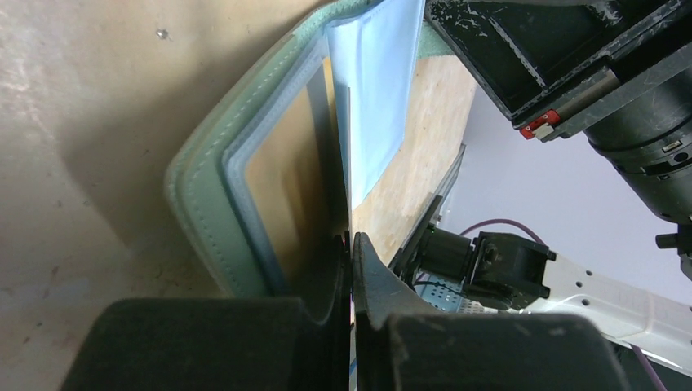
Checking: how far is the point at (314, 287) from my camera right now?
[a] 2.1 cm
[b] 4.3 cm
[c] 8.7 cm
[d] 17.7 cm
c
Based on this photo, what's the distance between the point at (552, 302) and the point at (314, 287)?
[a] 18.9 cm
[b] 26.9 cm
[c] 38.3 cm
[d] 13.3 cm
c
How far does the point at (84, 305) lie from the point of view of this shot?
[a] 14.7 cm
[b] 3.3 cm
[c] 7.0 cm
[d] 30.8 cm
c
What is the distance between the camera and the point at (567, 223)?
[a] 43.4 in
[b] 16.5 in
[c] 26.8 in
c
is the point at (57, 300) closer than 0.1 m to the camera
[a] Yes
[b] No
a
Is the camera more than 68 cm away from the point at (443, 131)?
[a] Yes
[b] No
b
